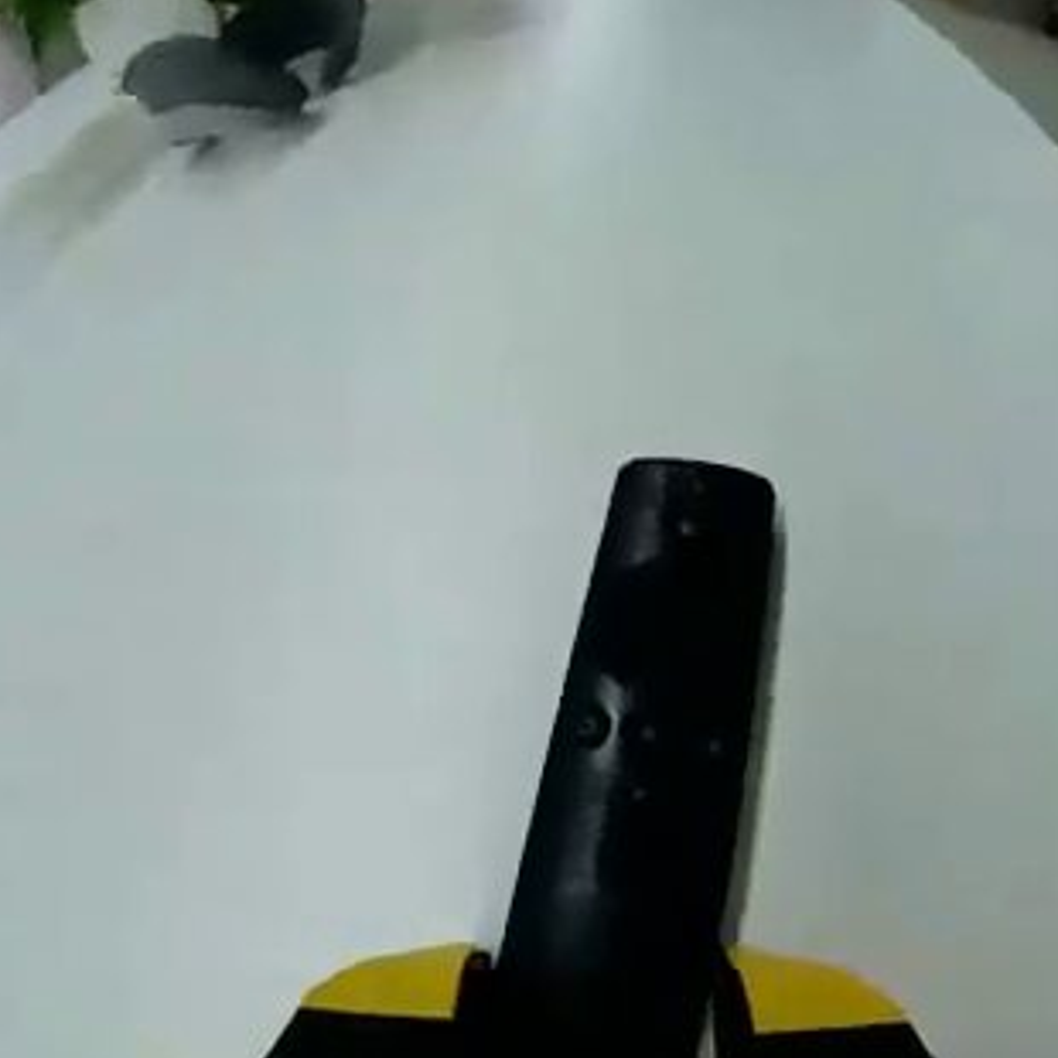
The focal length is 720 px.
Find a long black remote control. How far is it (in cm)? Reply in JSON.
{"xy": [609, 957], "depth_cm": 10.5}
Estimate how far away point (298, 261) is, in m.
0.243
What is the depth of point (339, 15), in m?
0.317
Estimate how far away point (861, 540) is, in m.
0.172
